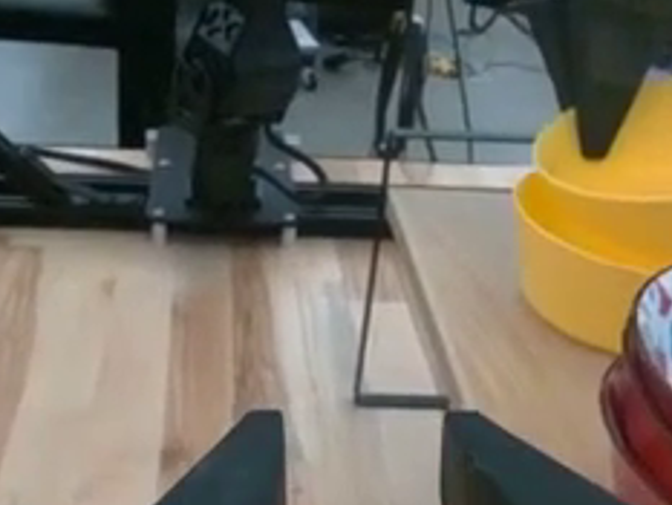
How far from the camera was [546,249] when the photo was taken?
0.39 m

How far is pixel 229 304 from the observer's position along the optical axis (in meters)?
0.69

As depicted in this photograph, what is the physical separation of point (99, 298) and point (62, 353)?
0.08 m

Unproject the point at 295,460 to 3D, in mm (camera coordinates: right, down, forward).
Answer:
(-24, 121, 538)

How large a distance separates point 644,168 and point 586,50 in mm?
65

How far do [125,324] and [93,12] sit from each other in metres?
0.70

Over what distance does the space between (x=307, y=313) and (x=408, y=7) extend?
643mm

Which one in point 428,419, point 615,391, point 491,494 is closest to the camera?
point 491,494

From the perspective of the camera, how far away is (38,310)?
65.0 centimetres

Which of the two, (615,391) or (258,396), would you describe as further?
(258,396)

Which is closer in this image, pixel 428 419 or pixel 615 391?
pixel 615 391

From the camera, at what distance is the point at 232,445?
0.09 m

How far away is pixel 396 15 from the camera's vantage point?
4.113 ft

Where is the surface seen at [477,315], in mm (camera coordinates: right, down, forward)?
(61, 28, 414)

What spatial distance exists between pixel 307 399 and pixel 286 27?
28.6cm

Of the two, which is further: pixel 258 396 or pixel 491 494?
pixel 258 396

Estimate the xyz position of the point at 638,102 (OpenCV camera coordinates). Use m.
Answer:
(0.136, -0.067, 0.434)

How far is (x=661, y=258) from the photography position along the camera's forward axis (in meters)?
0.38

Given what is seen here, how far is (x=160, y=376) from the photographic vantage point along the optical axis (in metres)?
0.60

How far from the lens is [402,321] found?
0.69 m

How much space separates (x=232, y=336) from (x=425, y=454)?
168 millimetres

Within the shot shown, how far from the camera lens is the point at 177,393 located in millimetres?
582

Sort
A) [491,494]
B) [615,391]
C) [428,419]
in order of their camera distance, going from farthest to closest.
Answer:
[428,419] > [615,391] > [491,494]
